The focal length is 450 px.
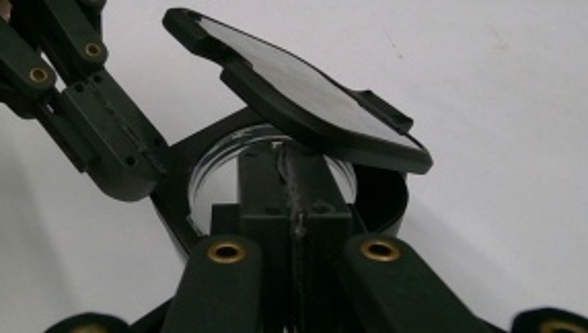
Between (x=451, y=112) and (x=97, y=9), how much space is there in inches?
8.70

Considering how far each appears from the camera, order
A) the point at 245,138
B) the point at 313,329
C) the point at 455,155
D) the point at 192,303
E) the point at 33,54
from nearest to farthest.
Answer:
the point at 192,303, the point at 313,329, the point at 33,54, the point at 245,138, the point at 455,155

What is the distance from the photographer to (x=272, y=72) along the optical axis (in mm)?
122

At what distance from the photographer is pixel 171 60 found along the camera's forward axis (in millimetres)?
334

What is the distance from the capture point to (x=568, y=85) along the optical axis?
1.014 ft

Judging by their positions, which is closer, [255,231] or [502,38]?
[255,231]

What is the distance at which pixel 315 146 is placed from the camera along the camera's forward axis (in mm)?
101

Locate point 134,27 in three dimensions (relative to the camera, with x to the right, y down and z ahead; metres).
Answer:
(-0.136, -0.119, 0.364)

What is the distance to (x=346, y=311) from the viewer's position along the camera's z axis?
7.1 centimetres

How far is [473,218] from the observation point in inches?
9.51

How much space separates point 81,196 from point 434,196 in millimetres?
199

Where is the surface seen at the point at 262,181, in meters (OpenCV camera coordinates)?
(-0.007, 0.003, 0.089)

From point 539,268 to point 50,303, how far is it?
0.233 m

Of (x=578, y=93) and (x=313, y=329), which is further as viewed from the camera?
(x=578, y=93)

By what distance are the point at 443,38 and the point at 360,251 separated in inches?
12.30

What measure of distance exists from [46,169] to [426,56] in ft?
0.886

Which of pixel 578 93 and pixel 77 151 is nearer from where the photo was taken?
pixel 77 151

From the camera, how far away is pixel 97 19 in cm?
15.2

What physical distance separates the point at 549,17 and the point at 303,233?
0.366 metres

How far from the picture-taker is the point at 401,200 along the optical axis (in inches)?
6.10

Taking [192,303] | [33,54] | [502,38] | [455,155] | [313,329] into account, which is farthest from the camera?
[502,38]

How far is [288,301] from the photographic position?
79 mm

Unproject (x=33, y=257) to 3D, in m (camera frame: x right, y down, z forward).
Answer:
(-0.138, 0.049, 0.223)
